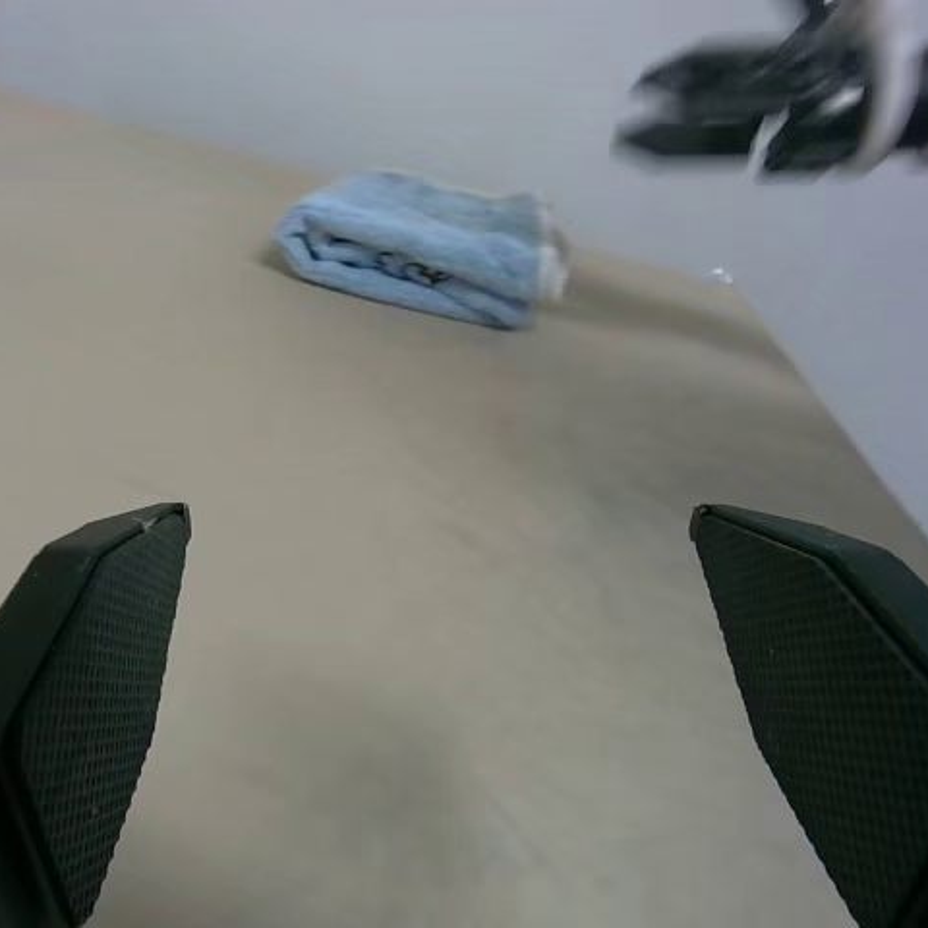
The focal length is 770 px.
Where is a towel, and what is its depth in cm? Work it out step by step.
Location: (389, 236)
Edges: (280, 223), (566, 270)
Apparent span = √((566 - 280)² + (270 - 223)²) = 290 px
Physical span ≈ 15.7 cm
Distance = focal length × physical span / apparent span = 770 × 15.7 / 290 = 41.7 cm
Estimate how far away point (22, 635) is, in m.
0.066
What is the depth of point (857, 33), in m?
0.325
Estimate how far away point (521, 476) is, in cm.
27.1
